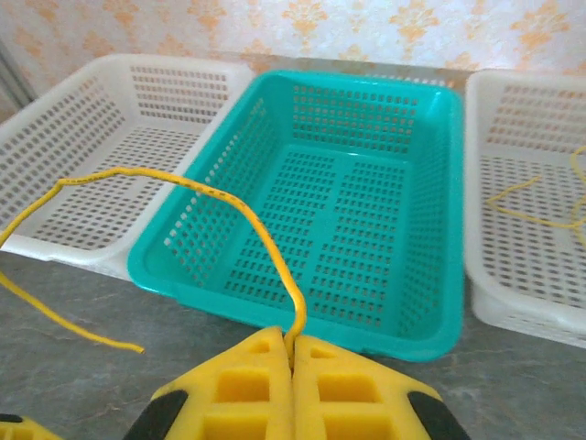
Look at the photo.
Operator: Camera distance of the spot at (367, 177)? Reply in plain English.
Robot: About 48.7 centimeters.
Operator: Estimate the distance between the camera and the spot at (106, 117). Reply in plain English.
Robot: The spot at (106, 117) sits about 55.3 centimeters away.
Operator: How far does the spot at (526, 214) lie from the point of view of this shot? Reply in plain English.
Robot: I'd estimate 42.5 centimeters.
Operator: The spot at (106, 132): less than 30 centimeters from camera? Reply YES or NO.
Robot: NO.
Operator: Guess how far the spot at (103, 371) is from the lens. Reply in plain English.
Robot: Around 33.8 centimeters.
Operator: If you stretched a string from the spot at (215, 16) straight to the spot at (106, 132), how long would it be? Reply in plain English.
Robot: Somewhere around 24.3 centimeters.
